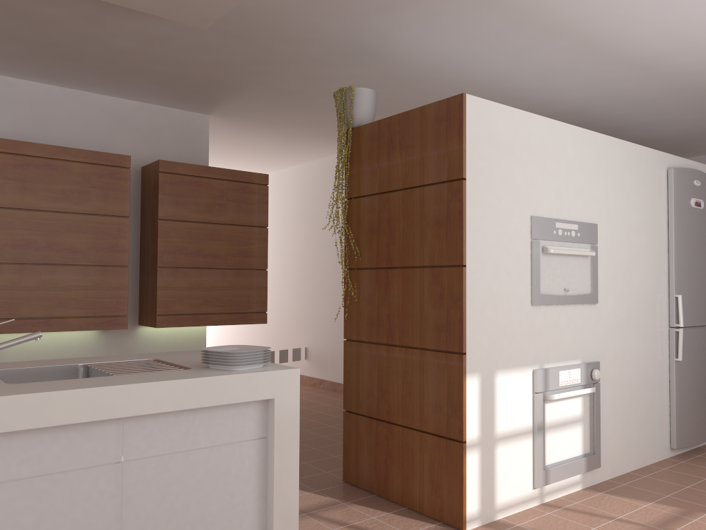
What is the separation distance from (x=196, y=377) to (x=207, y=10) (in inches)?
67.9

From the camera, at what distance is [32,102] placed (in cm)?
421

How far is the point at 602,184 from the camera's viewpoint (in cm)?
356

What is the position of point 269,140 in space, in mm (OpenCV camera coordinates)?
(-799, -1196, 5878)

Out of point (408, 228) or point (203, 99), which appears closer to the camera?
point (408, 228)

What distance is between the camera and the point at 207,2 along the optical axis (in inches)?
107

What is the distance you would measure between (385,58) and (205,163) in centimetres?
192

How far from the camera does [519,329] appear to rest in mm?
3041

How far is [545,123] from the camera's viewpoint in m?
3.22

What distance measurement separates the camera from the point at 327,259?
6.58 meters

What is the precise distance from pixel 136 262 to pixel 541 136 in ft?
10.0

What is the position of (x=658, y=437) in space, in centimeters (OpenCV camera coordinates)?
(195, 110, 390)

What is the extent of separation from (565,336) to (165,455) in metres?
2.19

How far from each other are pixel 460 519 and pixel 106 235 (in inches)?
113

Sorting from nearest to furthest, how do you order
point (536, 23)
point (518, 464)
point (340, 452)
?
point (518, 464) < point (536, 23) < point (340, 452)

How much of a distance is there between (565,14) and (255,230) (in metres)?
2.72

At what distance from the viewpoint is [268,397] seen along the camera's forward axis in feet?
7.18

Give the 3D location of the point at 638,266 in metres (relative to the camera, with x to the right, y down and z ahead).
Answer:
(1.77, 0.01, 3.79)

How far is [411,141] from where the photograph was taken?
3.09m

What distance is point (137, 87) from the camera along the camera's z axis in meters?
4.32

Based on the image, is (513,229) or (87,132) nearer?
(513,229)

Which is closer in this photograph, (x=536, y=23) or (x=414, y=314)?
(x=414, y=314)

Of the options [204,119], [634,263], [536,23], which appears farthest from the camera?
[204,119]
